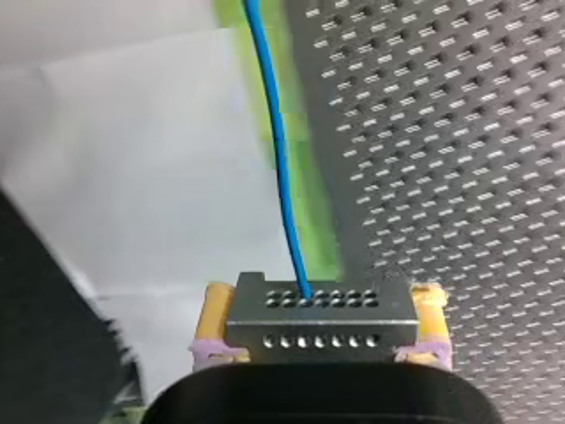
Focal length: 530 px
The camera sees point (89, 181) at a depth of 51.4 centimeters.
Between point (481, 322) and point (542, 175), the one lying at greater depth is point (481, 322).
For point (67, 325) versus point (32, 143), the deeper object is point (67, 325).
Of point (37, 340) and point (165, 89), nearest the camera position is point (165, 89).
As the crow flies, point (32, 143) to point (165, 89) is 16.8 centimeters.
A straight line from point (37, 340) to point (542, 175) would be 50.7 centimeters long.
